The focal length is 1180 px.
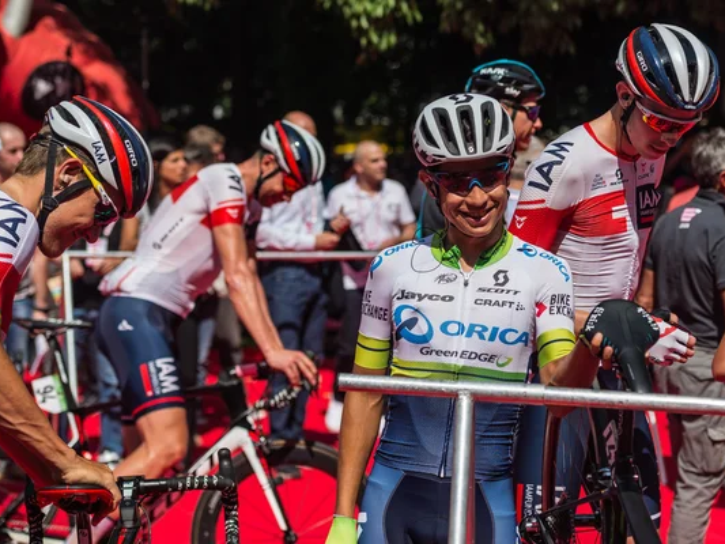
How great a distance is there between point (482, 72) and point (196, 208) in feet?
5.11

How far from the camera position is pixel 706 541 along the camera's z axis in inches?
253

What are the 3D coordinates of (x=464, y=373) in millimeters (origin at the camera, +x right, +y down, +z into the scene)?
(297, 295, 3428)

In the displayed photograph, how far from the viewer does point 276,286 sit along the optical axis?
8547 millimetres

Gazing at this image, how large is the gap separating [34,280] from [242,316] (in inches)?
119

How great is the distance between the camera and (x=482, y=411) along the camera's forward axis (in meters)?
3.44

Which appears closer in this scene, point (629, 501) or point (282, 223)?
point (629, 501)

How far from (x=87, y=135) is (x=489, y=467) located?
5.40 ft

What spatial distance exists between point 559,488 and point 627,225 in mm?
1003

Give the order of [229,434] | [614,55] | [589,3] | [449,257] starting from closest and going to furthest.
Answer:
[449,257] < [229,434] < [589,3] < [614,55]

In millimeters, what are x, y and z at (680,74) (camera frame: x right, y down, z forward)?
(1082, -673, 3991)

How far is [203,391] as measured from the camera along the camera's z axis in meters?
5.80

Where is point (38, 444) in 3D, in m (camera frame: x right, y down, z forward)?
(-0.92, 0.49, 3.36)

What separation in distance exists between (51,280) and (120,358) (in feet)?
12.3

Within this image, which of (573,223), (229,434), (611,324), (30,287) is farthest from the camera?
(30,287)

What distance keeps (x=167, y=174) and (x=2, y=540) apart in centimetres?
386

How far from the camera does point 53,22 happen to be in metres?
12.8

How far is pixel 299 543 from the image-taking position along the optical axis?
5.82 metres

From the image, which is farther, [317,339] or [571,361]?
[317,339]

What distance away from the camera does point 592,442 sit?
3.81m

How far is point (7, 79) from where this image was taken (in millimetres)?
12296

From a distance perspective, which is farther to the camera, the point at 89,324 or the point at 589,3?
the point at 589,3

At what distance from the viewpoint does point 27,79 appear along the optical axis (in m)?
12.3
